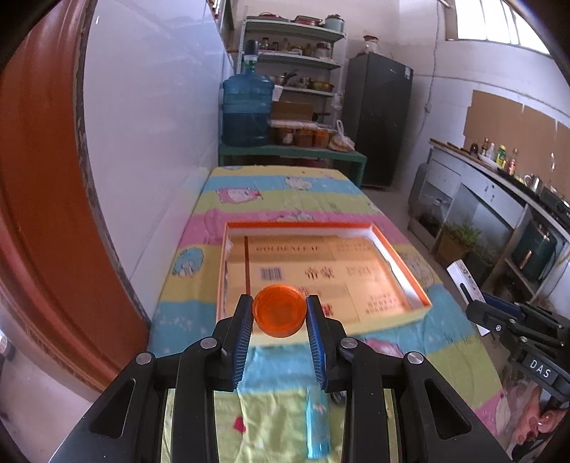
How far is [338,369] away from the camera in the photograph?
0.069 m

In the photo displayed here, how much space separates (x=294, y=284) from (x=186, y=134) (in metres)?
0.392

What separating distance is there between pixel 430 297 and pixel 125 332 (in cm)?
45.8

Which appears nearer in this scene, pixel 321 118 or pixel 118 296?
pixel 118 296

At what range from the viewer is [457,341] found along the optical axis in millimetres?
241

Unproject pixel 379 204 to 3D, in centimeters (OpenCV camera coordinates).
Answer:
(93.7, -37.4, 191.5)

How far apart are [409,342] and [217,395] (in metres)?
0.255

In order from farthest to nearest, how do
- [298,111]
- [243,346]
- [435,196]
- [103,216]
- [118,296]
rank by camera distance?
[435,196] > [298,111] > [118,296] > [103,216] > [243,346]

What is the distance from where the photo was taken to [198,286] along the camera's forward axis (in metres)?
0.302

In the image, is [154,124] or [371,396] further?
[154,124]

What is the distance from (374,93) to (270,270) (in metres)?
2.158

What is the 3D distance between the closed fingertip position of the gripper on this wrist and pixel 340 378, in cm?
7.0

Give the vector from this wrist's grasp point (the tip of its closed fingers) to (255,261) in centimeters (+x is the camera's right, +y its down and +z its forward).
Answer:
(-4.1, -0.6, 21.8)

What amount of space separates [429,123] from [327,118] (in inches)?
43.39

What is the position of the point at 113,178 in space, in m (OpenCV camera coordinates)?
(-0.165, -0.064, 0.163)

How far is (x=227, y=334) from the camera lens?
0.284 feet

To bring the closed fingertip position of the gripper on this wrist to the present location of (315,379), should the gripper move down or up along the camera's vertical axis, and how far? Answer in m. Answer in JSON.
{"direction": "down", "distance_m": 0.117}

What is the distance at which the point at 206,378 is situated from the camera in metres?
0.061

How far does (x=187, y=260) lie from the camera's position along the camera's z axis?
34.3 centimetres

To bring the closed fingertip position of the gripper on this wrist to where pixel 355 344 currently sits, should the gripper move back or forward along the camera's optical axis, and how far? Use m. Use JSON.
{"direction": "back", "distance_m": 0.053}

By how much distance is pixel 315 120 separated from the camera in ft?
6.616

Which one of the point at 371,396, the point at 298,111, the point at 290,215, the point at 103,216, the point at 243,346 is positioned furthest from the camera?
the point at 298,111

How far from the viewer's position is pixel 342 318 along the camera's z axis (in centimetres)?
28.2

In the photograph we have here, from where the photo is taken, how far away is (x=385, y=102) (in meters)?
1.659

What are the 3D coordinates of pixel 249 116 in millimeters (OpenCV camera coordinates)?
(-160, -647, 980)

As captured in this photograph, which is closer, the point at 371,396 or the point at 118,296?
the point at 371,396

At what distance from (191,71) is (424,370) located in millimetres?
588
